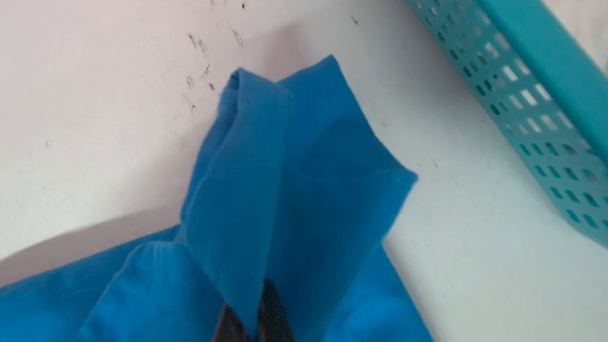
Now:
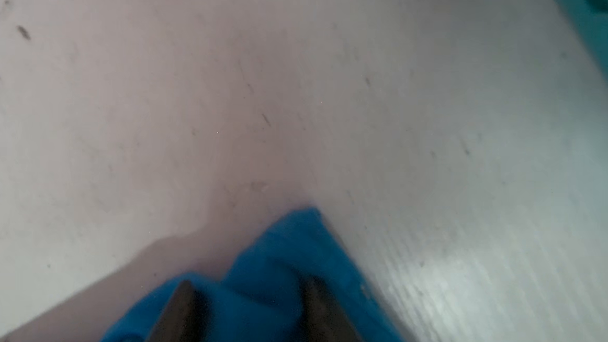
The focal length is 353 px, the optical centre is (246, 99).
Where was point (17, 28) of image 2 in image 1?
[210, 84]
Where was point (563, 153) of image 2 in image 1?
[486, 168]
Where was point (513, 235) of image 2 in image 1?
[464, 211]
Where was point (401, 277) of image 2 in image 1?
[403, 232]
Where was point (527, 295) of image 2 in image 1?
[475, 247]
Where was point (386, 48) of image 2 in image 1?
[393, 108]
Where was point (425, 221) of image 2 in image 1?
[415, 200]
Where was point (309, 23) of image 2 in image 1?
[355, 94]
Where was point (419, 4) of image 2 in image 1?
[409, 90]
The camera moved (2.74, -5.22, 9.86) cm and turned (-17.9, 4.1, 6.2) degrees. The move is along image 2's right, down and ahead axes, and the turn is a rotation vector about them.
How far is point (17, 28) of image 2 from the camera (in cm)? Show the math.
Same point in image 1: (210, 84)
Lens distortion: small
With the camera's turn undone = (210, 84) rotated by (17.9, -4.1, -6.2) degrees = (173, -27)
Shift in x = 173 − 17 = 156 px
Pixels from centre = 173 − 246 = -73 px
Depth = (focal length × move right − pixels from centre × move ahead) / shift = (353 × 2.74 − (-73) × 9.86) / 156 = (967.22 − (-719.78)) / 156 = 1687 / 156 = 10.8 cm
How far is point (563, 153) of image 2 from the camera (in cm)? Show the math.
Same point in image 1: (486, 168)
Lens distortion: small
With the camera's turn undone = (486, 168) rotated by (17.9, -4.1, -6.2) degrees = (450, 32)
Shift in y = 32 − 153 = -121 px
Pixels from centre = 32 − 99 = -67 px
Depth = (focal length × move down − pixels from centre × move ahead) / shift = (353 × (-5.22) − (-67) × 9.86) / (-121) = (-1842.66 − (-660.62)) / (-121) = -1182.04 / (-121) = 9.8 cm
